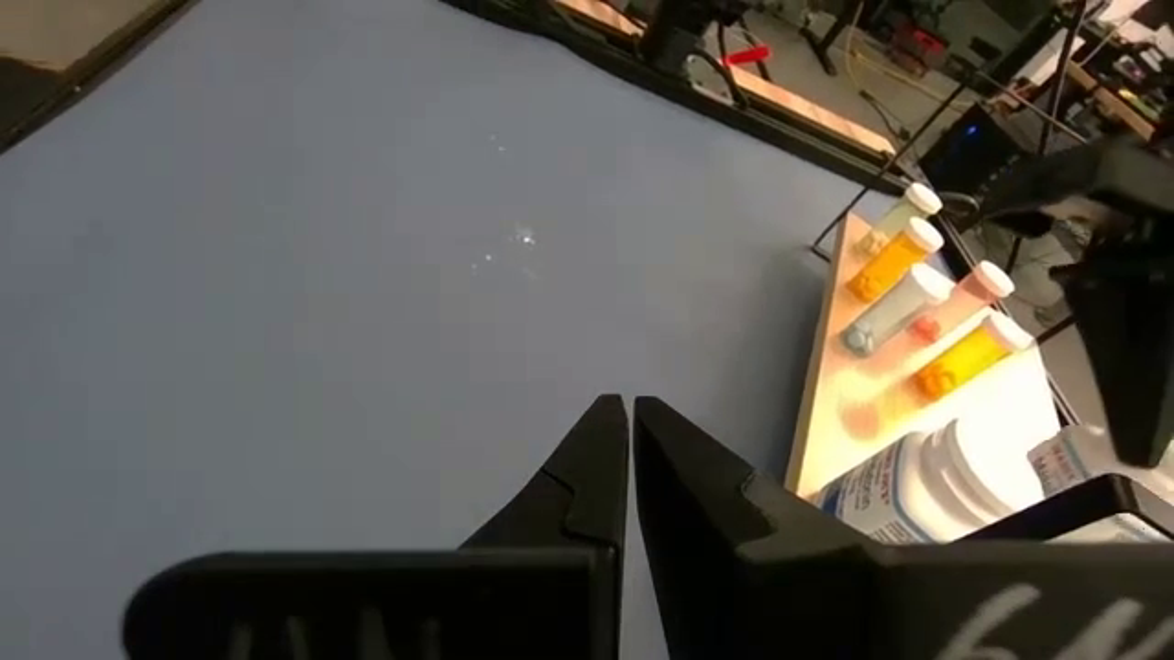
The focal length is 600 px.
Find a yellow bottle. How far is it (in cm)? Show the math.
Pixel: (914, 244)
Edge pixels: (860, 297), (931, 226)
Apparent size = √((931 − 860)² + (297 − 226)²) = 100 px
True size ≈ 6.2 cm
Distance = focal length × true size / apparent size = 600 × 6.2 / 100 = 37.2 cm
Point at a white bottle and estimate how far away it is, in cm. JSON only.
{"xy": [943, 483], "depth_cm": 20.6}
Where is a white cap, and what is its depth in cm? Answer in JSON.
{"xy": [923, 198], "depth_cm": 42.4}
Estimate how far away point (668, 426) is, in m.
0.09
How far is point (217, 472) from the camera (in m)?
0.22
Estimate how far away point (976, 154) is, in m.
3.02
